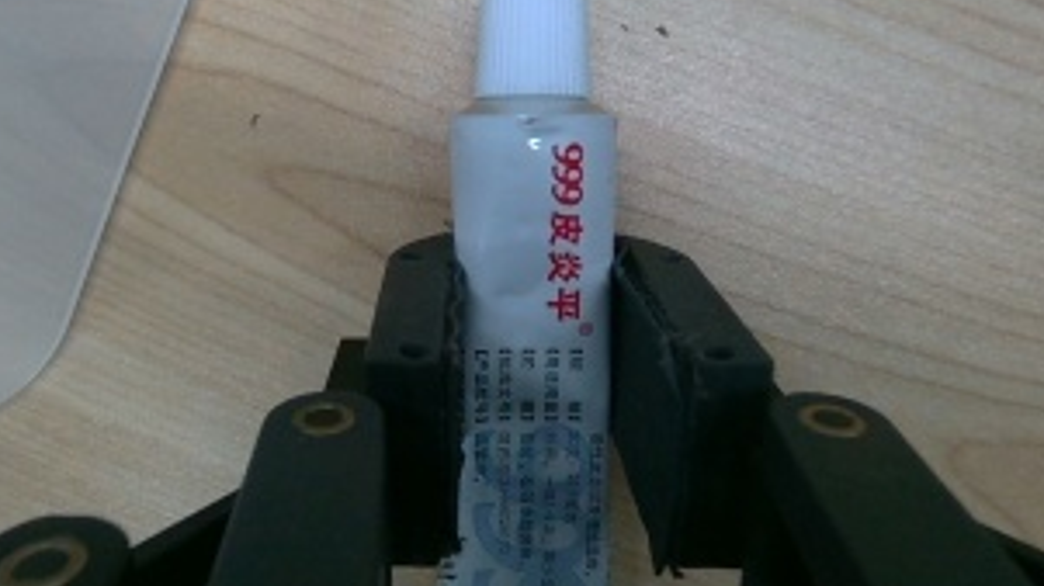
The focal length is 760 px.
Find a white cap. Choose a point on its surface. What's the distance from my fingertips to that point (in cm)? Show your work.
Where the fingertips would meet: at (530, 293), depth ≈ 11.2 cm
White cap: at (535, 50), depth ≈ 8.3 cm
Ahead = object depth - fingertip depth = 8.3 - 11.2 = -2.9 cm
Right of the fingertips ≈ -0.2 cm
Down from the fingertips ≈ -2.9 cm
Distance = √(ahead² + right² + down²) = √((-2.9)² + (-0.2)² + (-2.9)²) = 4.1 cm
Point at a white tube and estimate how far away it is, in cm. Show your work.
Location: (525, 580)
Edges: (467, 315), (609, 317)
Size in the image = √((609 - 467)² + (317 - 315)²) = 142 px
True size ≈ 1.6 cm
Depth = focal length × true size / size in the image = 760 × 1.6 / 142 = 8.6 cm
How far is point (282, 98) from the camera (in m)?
0.11
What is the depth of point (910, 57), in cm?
10.6
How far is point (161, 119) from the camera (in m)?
0.12
